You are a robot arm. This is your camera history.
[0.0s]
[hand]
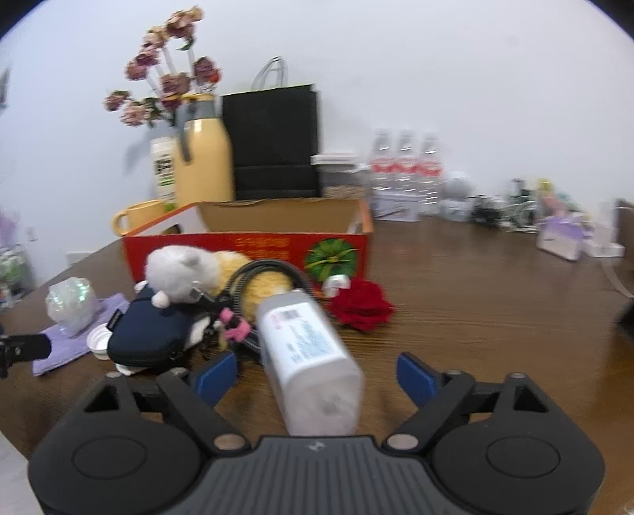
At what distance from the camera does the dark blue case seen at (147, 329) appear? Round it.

0.21 m

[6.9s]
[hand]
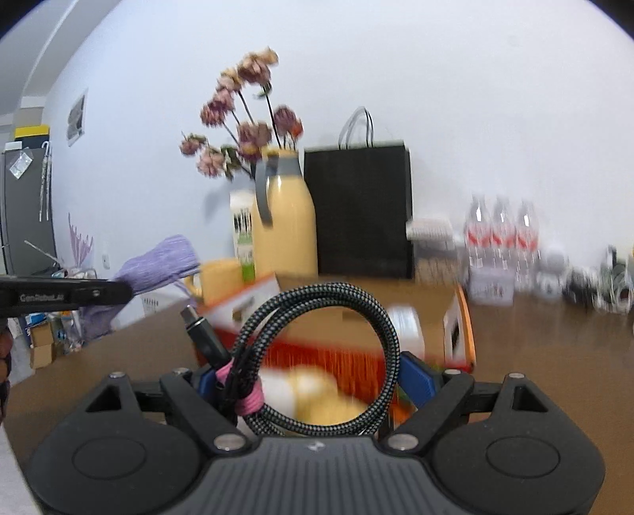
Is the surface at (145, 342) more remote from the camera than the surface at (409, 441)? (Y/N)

Y

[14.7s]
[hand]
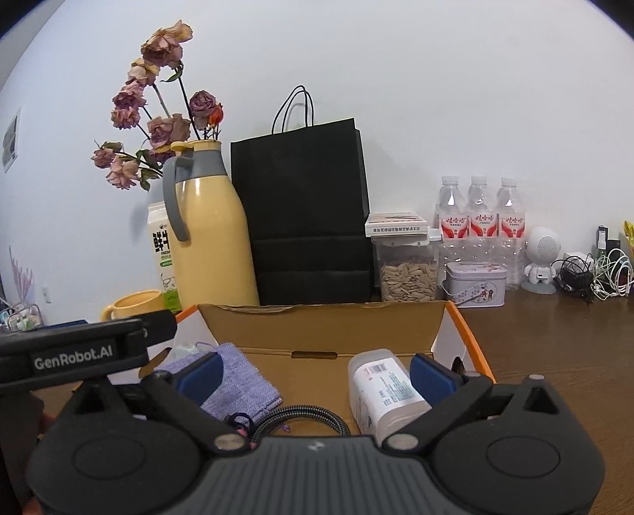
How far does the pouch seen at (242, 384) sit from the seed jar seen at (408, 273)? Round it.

0.32 m

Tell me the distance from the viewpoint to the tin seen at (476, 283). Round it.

0.44 m

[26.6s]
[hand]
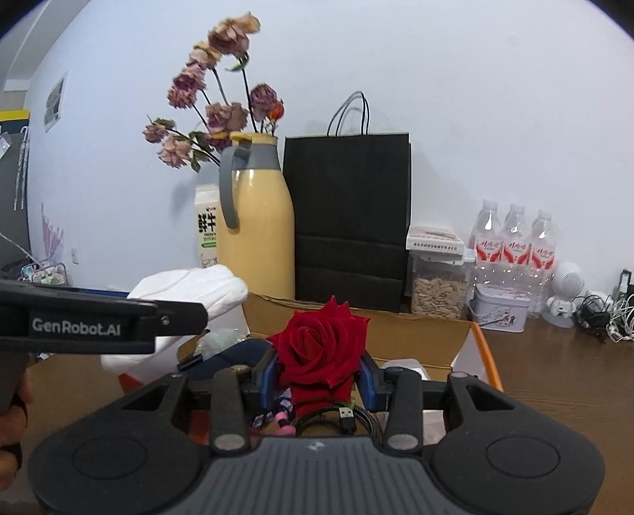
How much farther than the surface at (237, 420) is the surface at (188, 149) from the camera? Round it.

0.45 m

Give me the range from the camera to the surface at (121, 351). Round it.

0.09 m

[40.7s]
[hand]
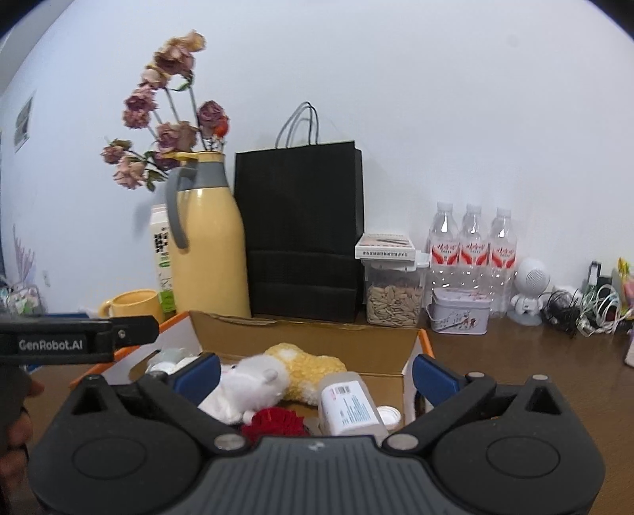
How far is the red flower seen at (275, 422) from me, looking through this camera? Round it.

0.22 m

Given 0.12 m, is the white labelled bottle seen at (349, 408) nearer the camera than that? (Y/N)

N

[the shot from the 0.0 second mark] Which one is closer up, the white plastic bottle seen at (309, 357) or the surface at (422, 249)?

the white plastic bottle seen at (309, 357)

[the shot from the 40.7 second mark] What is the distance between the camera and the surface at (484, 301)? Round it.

0.45 m

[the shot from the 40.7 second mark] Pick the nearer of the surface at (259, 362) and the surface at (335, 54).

the surface at (259, 362)

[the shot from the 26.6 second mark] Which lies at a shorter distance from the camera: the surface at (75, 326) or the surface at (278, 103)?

the surface at (75, 326)

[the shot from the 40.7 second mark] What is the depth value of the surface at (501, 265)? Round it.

0.49 m

